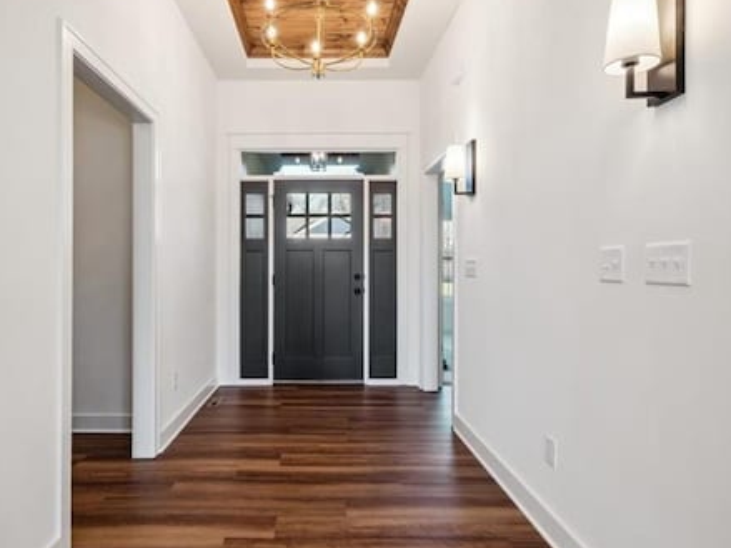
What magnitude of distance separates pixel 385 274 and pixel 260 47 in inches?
90.2

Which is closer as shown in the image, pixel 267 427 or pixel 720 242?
pixel 720 242

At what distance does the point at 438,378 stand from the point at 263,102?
300 cm

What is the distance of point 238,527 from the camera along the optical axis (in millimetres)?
2387

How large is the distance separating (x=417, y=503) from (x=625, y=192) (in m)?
1.69

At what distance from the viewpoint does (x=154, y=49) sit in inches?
128

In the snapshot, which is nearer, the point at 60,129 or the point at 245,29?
the point at 60,129

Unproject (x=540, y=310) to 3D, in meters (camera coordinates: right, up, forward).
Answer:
(0.75, -0.16, 2.46)

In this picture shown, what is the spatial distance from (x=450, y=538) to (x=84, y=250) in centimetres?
293

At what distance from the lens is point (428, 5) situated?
3.83 m

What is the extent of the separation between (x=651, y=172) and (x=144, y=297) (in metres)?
2.65

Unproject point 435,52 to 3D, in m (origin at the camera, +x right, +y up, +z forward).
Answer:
(0.55, 1.76, 4.55)

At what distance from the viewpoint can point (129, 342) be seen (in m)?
3.74

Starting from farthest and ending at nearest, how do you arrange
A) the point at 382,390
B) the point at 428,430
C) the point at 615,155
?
1. the point at 382,390
2. the point at 428,430
3. the point at 615,155

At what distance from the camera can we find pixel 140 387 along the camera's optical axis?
10.6 feet

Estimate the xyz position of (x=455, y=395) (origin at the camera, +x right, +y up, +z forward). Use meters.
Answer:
(0.62, -0.84, 3.93)

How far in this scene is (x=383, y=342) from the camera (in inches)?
215

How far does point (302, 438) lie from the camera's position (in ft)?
12.0

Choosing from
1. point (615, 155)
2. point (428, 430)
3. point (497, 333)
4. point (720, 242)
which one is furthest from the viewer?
point (428, 430)

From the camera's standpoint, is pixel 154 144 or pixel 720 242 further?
pixel 154 144

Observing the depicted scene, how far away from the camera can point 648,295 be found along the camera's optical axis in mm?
1652

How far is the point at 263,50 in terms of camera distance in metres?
4.68

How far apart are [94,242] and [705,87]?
354 cm
